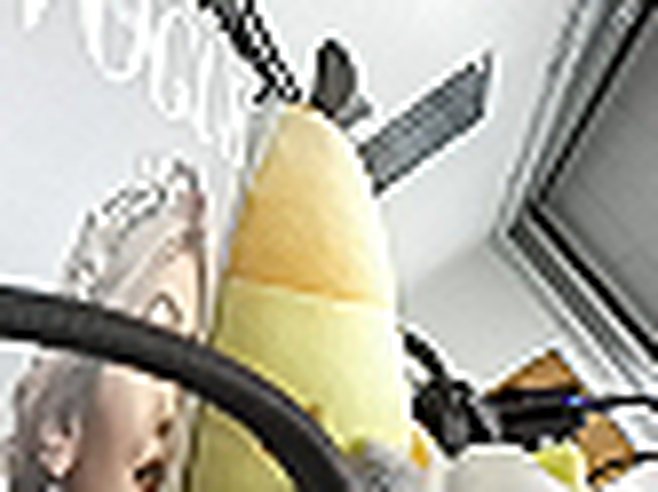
Of the pair the point at [638, 162] and the point at [558, 27], the one farther out is the point at [638, 162].
For the point at [432, 162] versus the point at [630, 353], closer to the camera is the point at [432, 162].
Measured from the camera, the closer of the point at [606, 123] and the point at [566, 83] is the point at [566, 83].
As the crow flies, the point at [630, 353] to the point at [487, 273] is 0.79 m.
The distance between the lens and the point at [487, 273] is 3.99 m.
The direct distance between the point at [432, 162] and the point at [606, 123] works out to 1.06 m.
